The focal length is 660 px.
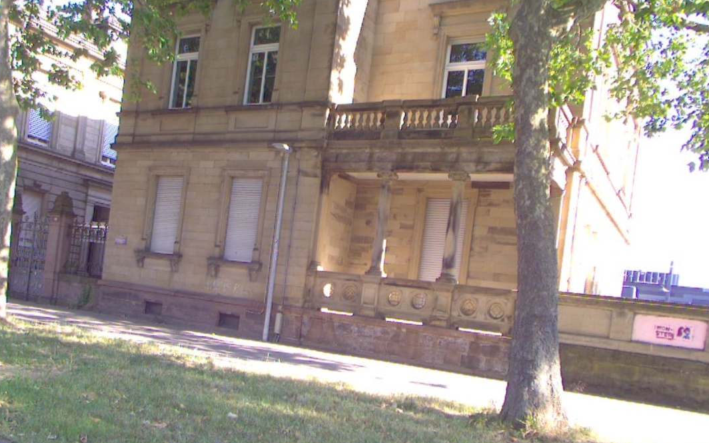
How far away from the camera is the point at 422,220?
648 inches

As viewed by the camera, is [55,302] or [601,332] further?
[55,302]

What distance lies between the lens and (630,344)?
489 inches

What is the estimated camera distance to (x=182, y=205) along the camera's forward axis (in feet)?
57.1

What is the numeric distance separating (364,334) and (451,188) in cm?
414

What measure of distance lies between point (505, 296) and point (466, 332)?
105 cm

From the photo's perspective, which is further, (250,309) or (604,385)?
(250,309)

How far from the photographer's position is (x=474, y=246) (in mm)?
15733

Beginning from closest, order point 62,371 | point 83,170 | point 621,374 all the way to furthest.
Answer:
point 62,371, point 621,374, point 83,170

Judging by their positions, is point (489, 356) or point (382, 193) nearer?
point (489, 356)

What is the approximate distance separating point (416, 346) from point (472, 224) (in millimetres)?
3392

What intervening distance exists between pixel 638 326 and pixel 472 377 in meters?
3.09

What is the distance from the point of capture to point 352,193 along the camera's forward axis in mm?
17149

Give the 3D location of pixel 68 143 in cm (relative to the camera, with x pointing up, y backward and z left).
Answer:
(303, -2607, 1149)

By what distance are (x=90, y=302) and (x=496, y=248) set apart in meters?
11.5

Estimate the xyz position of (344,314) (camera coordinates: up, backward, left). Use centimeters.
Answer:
(-219, -1604, 26)

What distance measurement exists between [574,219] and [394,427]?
32.1 ft

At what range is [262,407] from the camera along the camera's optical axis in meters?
7.09

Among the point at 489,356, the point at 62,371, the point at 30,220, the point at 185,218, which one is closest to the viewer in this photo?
the point at 62,371

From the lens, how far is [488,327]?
13397 mm

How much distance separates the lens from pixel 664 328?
1229 centimetres

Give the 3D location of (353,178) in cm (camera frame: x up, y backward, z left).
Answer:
(103, -1705, 6)

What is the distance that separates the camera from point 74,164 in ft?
85.5
